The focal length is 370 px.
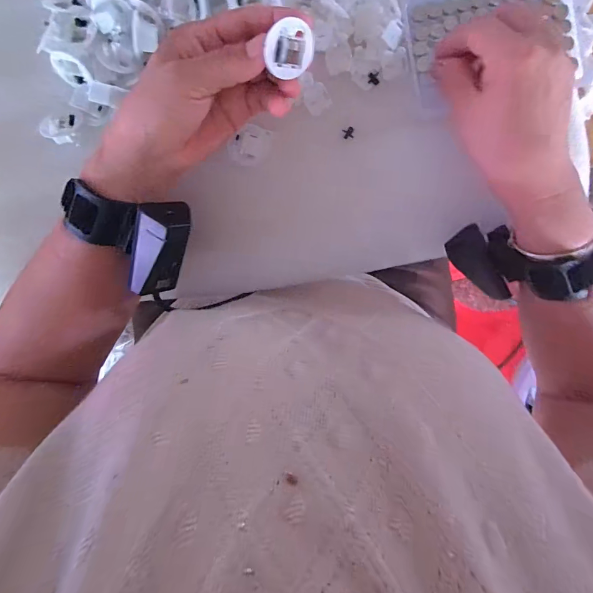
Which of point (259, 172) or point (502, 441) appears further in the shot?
point (259, 172)

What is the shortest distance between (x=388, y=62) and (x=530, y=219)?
15.8 centimetres

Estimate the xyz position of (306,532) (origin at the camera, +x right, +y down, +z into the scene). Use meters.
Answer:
(0.004, 0.097, 0.172)

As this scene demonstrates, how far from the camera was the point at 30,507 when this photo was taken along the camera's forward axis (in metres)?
0.184

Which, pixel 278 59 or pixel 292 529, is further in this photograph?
pixel 278 59

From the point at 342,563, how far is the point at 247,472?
0.052 m

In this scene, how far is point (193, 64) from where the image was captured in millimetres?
196

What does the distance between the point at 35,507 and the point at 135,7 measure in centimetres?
31.1

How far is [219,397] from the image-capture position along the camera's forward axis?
0.203 meters

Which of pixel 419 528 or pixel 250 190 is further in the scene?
pixel 250 190

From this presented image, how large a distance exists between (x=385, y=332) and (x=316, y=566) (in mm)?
134

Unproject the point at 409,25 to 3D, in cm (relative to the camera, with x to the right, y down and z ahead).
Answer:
(8.7, -20.8, 25.4)

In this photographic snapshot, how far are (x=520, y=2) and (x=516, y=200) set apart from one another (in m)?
0.163

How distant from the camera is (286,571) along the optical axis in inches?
6.39

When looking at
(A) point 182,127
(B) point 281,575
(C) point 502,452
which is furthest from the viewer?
(A) point 182,127

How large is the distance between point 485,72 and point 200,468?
0.273 meters

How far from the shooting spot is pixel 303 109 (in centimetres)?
27.2

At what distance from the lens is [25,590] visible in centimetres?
15.9

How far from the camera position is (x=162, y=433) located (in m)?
0.189

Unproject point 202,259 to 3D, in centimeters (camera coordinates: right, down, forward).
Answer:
(-8.3, -3.5, 32.2)

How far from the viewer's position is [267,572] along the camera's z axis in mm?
161

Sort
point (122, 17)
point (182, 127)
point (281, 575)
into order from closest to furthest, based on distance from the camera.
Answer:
1. point (281, 575)
2. point (182, 127)
3. point (122, 17)

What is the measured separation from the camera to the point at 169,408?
197 millimetres
